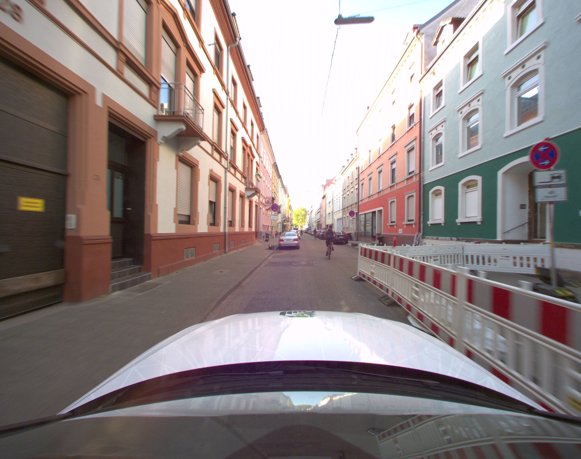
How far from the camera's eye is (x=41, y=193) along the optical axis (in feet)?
11.8

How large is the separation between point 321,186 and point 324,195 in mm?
10678

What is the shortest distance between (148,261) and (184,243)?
1.68 metres

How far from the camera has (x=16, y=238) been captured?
325 centimetres

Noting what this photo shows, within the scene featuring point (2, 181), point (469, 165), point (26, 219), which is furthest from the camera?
point (469, 165)

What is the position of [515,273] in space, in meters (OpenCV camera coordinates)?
(7.43, 1.52, 7.30)

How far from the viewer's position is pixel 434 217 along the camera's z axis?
12905 millimetres

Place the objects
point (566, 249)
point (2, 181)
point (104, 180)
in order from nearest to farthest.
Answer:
point (2, 181) → point (104, 180) → point (566, 249)

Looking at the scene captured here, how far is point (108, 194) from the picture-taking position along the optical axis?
4520 millimetres

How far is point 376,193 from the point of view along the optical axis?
72.7ft

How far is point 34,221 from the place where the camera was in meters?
3.47

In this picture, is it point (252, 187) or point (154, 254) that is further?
point (252, 187)

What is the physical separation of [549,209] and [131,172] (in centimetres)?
1260

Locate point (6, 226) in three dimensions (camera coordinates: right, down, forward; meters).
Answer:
(-4.15, -0.03, 3.13)

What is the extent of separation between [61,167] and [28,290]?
2113mm

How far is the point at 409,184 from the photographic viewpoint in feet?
50.9

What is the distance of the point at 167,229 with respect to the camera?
6670mm

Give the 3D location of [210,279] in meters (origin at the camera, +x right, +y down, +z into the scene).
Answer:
(-2.36, 1.44, 6.13)

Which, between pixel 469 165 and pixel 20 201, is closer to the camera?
pixel 20 201

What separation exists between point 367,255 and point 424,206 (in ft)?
32.6

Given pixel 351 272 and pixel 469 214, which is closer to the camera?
pixel 351 272

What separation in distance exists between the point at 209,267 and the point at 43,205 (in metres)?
4.85

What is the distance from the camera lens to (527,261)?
24.7ft
